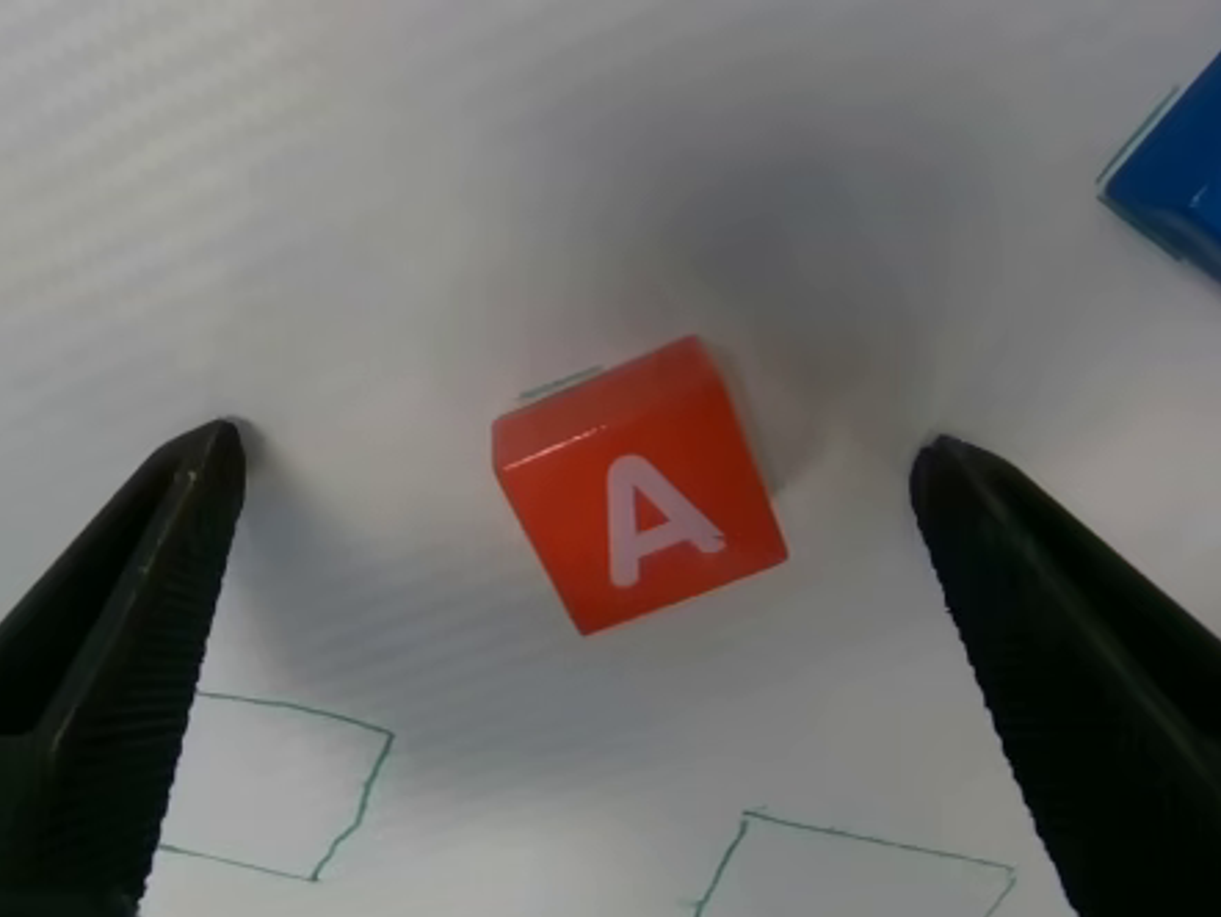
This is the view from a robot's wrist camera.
If the column index for the block @ 625,470 were accidentally copied from the square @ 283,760, would it be too large or too small, with columns numbered left to right?

too small

To make the square's bounding box enclose the block @ 625,470 as well, do you extend it on the left or right side?

right

